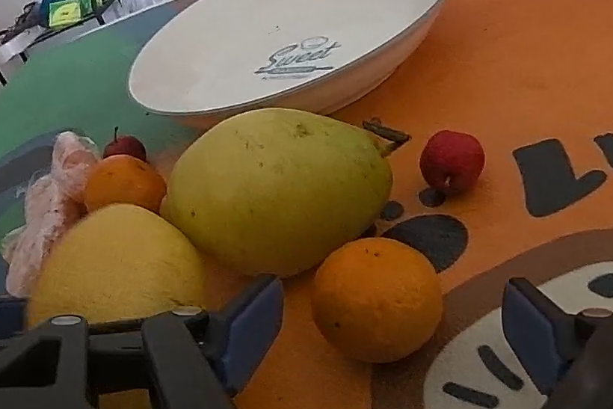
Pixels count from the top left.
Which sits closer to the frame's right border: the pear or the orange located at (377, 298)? the orange
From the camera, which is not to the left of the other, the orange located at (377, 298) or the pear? the orange
